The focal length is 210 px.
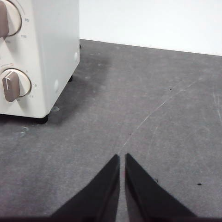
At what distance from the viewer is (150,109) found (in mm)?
376

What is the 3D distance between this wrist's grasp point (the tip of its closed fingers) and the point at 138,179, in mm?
35

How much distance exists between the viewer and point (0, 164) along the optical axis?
0.252 m

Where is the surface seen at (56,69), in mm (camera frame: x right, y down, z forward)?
(-76, -59, 296)

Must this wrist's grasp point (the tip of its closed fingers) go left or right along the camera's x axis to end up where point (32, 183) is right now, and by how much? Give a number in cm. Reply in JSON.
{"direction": "left", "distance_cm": 9.3}

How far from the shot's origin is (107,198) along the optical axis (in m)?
0.076

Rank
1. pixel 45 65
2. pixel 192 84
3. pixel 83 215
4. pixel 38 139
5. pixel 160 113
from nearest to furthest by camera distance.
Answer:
pixel 83 215
pixel 45 65
pixel 38 139
pixel 160 113
pixel 192 84

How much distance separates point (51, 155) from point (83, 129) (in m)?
0.064

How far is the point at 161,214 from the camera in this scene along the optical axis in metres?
0.065

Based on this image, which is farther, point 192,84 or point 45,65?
point 192,84

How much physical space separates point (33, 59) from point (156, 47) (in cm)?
52.4

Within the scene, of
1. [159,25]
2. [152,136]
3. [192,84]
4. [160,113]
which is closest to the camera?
[152,136]

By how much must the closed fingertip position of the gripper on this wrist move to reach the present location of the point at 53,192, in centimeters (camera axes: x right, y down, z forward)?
(-6.8, 5.8, 10.3)

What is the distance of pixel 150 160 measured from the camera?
0.275 m

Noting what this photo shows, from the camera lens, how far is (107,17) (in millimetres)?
645

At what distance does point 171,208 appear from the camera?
0.068 meters

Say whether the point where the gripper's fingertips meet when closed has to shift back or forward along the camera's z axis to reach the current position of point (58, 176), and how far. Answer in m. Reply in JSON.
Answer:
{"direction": "forward", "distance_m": 0.121}

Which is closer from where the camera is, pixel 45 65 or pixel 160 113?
pixel 45 65

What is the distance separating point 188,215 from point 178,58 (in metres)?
0.611

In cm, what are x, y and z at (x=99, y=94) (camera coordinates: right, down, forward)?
(-2.3, -3.2, 40.5)

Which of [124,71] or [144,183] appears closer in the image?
[144,183]

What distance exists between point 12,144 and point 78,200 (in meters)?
0.236

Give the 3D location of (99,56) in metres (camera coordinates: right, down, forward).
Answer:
(-0.030, -0.149, 0.574)

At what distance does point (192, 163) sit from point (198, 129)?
0.273ft

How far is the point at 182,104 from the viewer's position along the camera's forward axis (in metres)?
0.399

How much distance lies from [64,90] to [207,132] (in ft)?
0.877

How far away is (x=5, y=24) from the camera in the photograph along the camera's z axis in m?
0.213
